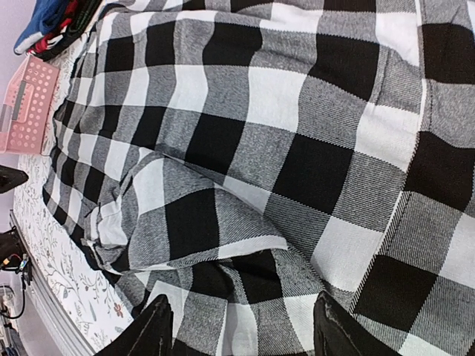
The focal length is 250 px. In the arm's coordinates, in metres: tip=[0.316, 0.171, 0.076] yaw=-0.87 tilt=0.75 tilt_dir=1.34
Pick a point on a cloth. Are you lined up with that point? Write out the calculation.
Cloth: at (297, 133)
Spot straight below the gripper: (287, 274)
Offset right in the image ≈ 0.009 m
Offset up in the image ≈ 0.085 m
Image right, in the arm's axes = (cos(yaw), sin(yaw)) = (cos(-0.87), sin(-0.87)) = (0.645, -0.764)
Image up, in the arm's axes = (-sin(yaw), cos(yaw)) = (0.764, 0.645)
Move = offset right * image right + offset up * image up = 0.009 * (0.645, -0.764) + 0.085 * (0.764, 0.645) = (0.071, 0.048) m
Target = tip + move = (0.316, 0.171) + (0.071, 0.048) = (0.387, 0.219) m
Distance to move = sqrt(0.071^2 + 0.048^2) = 0.086 m
Lined up (within 0.02 m)? 0.086 >= 0.02, so no
